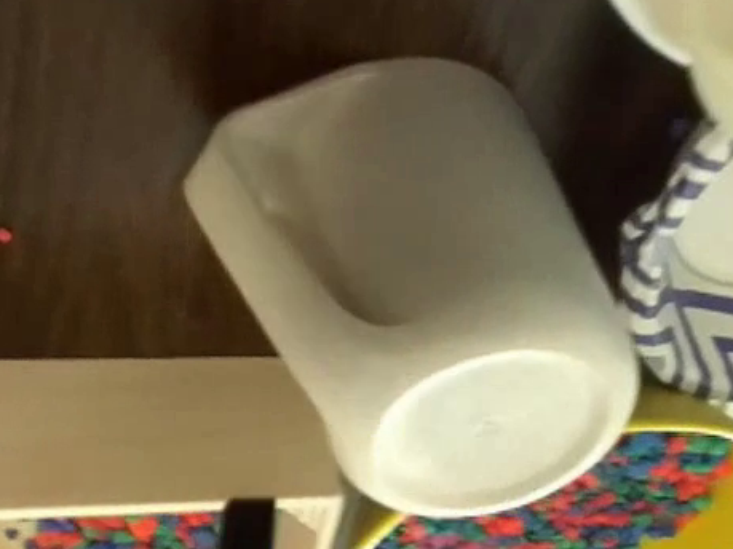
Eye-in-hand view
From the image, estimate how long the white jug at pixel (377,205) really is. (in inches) 5.0 in end to end.
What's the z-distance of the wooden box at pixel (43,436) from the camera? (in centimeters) Roughly 37.3 cm.
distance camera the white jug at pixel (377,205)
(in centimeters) 29.2 cm or so.
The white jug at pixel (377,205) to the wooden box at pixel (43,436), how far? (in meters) Best guess: 0.143 m.
